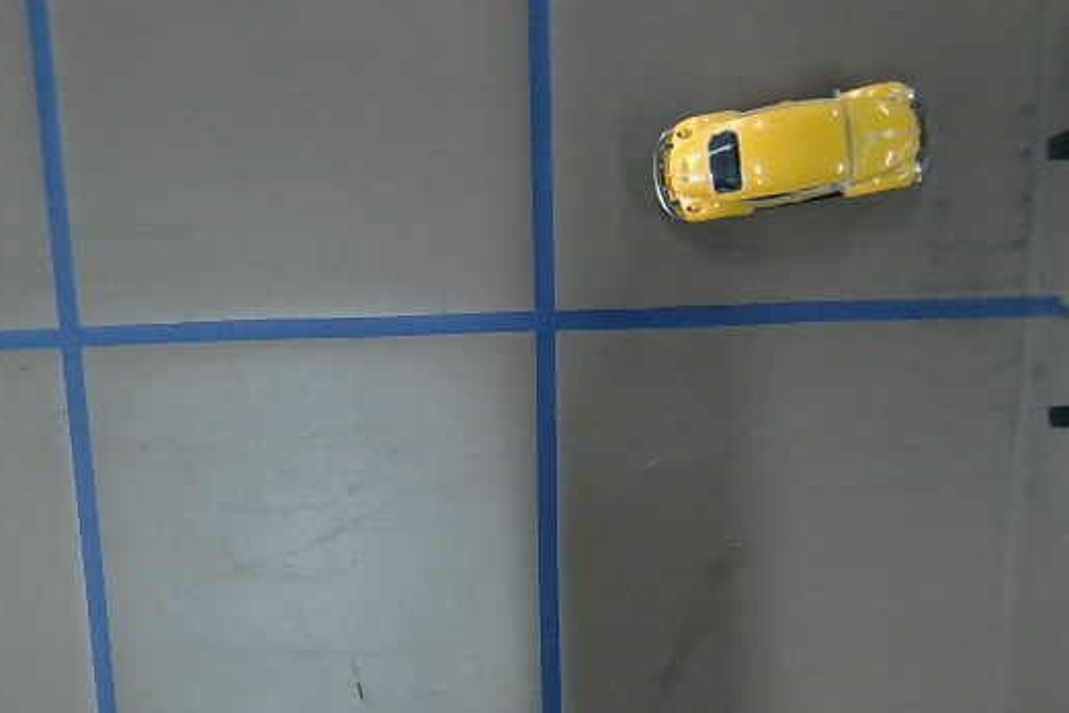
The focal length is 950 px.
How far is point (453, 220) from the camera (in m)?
0.46
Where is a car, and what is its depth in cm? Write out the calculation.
Position in the image: (852, 144)
Endpoints: (653, 178), (923, 129)
Apparent size = √((923 - 653)² + (178 - 129)²) = 274 px
Physical size ≈ 11.8 cm
Depth = focal length × physical size / apparent size = 950 × 11.8 / 274 = 40.9 cm
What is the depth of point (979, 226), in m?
0.46
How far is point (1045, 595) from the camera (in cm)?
49.0
